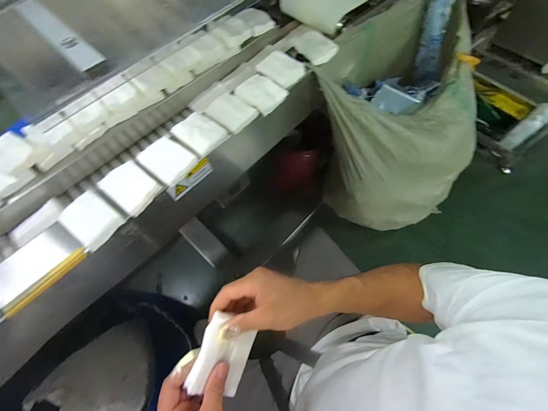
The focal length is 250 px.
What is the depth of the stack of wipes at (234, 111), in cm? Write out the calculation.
Endpoints: (214, 100), (248, 124)
Physical size ≈ 9.0 cm
Apparent size = √((248 - 214)² + (124 - 100)²) = 42 px
Distance = focal length · physical size / apparent size = 250 · 9.0 / 42 = 53.6 cm
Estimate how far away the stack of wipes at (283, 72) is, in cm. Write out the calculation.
Endpoints: (265, 57), (299, 80)
Physical size ≈ 9.7 cm
Apparent size = √((299 - 265)² + (80 - 57)²) = 41 px
Distance = focal length · physical size / apparent size = 250 · 9.7 / 41 = 59.1 cm
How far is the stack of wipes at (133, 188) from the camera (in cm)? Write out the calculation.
Endpoints: (111, 170), (149, 204)
Physical size ≈ 9.6 cm
Apparent size = √((149 - 111)² + (204 - 170)²) = 51 px
Distance = focal length · physical size / apparent size = 250 · 9.6 / 51 = 47.1 cm
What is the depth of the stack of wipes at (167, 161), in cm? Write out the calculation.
Endpoints: (150, 144), (185, 176)
Physical size ≈ 9.3 cm
Apparent size = √((185 - 150)² + (176 - 144)²) = 47 px
Distance = focal length · physical size / apparent size = 250 · 9.3 / 47 = 49.5 cm
